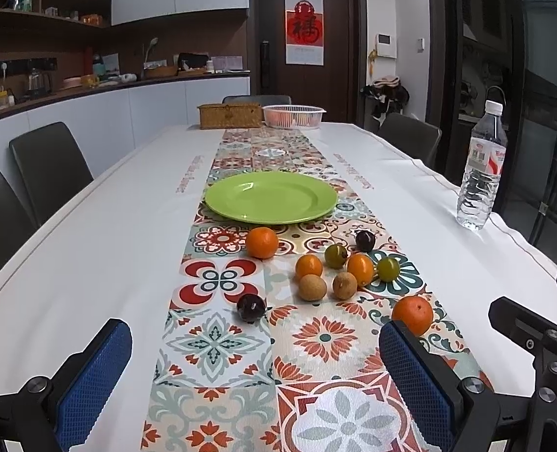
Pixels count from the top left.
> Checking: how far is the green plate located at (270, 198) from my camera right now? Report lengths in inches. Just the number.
20.6
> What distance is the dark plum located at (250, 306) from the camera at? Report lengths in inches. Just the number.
10.5
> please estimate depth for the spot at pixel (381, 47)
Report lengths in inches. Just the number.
84.5
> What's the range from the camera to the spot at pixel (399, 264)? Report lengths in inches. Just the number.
12.9
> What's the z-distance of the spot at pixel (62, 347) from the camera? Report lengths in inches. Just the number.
8.6
